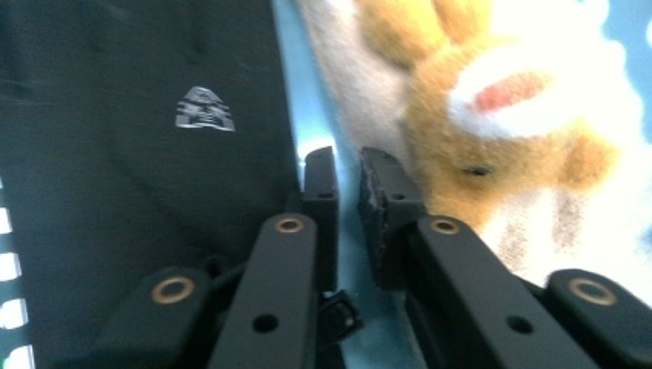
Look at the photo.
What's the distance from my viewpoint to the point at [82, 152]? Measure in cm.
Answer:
9.8
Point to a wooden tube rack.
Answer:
Not in this picture
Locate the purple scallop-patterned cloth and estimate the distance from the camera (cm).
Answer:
Not visible
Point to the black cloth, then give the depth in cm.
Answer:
[156, 154], 10.0 centimeters
